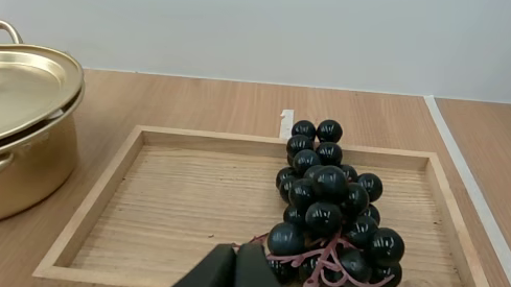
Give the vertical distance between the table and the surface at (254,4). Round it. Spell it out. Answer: four inches
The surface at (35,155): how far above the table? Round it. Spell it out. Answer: two inches
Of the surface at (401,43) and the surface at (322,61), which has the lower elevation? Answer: the surface at (322,61)
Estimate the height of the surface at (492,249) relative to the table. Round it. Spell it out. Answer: zero inches
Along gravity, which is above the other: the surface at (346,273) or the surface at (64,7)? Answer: the surface at (64,7)
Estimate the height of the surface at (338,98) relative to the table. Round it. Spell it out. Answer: zero inches
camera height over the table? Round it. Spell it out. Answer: nine inches
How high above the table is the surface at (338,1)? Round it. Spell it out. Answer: four inches
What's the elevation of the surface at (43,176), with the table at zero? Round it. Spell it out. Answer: one inch
